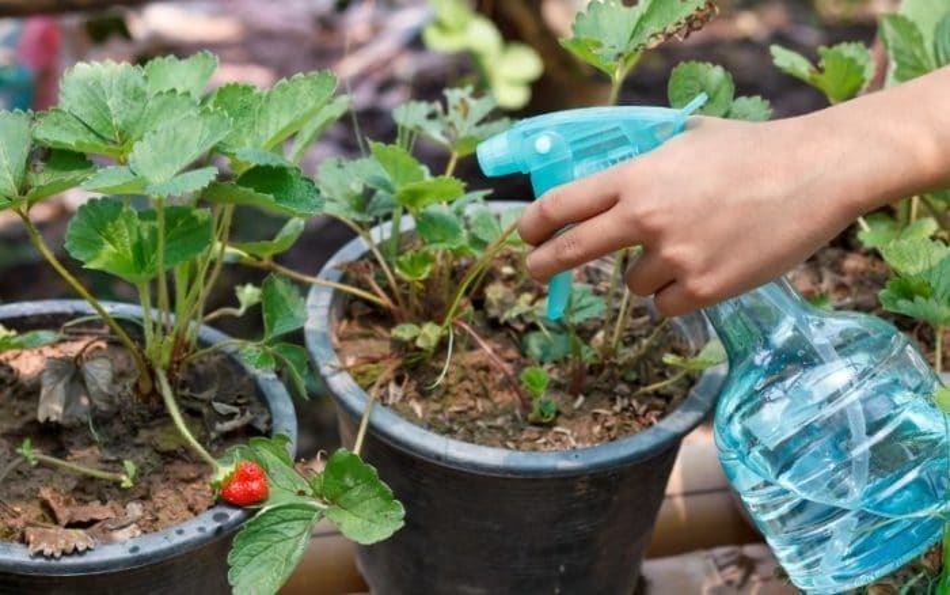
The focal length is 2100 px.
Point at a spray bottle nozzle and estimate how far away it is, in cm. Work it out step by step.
Position in the image: (578, 152)
Edge pixels: (486, 174), (703, 93)
Apparent size = sqrt((703 - 486)^2 + (174 - 93)^2) = 232 px
Actual size ≈ 9.6 cm
Distance from the camera = focal length * actual size / apparent size = 2100 * 9.6 / 232 = 86.9 cm
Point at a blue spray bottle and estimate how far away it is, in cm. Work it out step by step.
Position in the image: (783, 386)
Edge pixels: (555, 113), (922, 549)
Apparent size = sqrt((922 - 555)^2 + (549 - 113)^2) = 570 px
Actual size ≈ 25.0 cm
Distance from the camera = focal length * actual size / apparent size = 2100 * 25.0 / 570 = 92.1 cm
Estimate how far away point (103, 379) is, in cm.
94.6
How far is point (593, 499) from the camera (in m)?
0.949
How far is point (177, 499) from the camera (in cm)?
89.9
